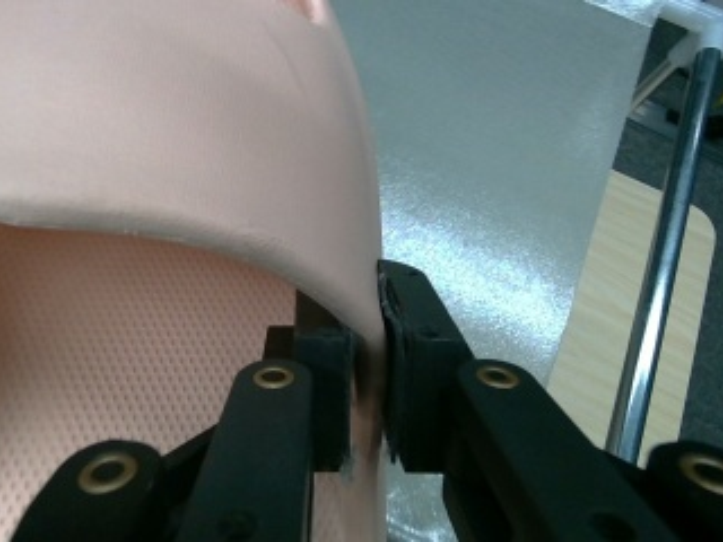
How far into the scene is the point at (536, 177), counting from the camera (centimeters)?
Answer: I'd say 22.6 cm.
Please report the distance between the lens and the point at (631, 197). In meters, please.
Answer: The camera is 0.454 m from the point at (631, 197).
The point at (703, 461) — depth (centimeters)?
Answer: That's 6.5 cm.
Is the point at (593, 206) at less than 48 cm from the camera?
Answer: Yep
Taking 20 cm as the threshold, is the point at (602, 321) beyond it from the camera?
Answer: Yep
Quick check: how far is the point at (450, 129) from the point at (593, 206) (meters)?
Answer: About 0.070 m apart.
